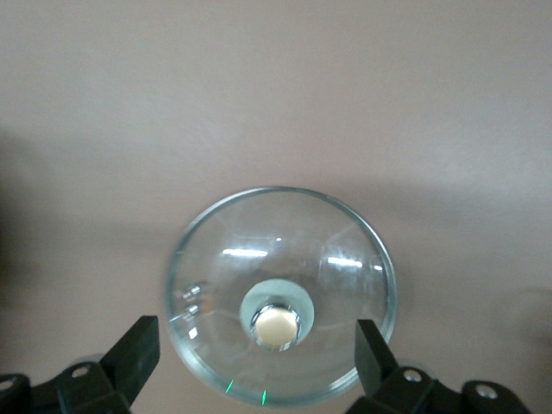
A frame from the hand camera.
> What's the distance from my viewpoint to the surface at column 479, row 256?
Approximately 13.5 inches
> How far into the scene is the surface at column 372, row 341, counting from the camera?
Approximately 5.0 inches
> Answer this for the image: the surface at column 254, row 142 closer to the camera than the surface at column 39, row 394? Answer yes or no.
No
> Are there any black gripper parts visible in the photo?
Yes, there are.
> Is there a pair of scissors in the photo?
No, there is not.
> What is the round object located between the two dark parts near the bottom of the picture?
A transparent glass lid.
